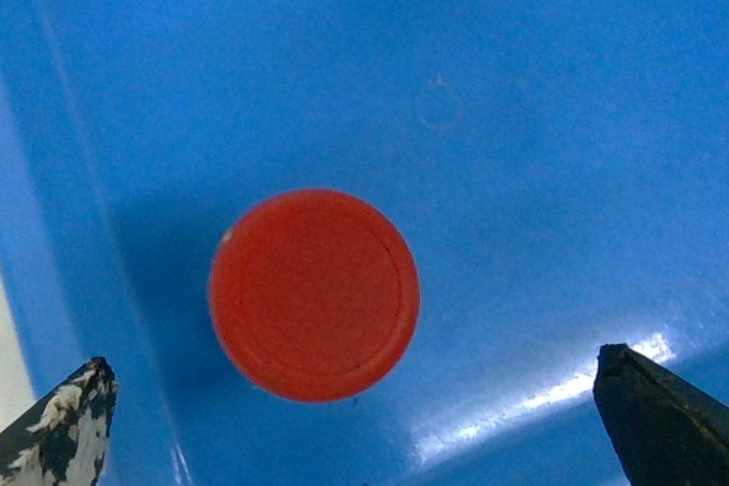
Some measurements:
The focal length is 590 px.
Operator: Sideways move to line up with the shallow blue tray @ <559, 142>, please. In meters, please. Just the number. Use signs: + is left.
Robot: -0.078
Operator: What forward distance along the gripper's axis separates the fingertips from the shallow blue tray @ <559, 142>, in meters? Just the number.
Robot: 0.116
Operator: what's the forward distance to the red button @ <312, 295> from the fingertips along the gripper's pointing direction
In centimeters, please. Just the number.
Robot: 1.2
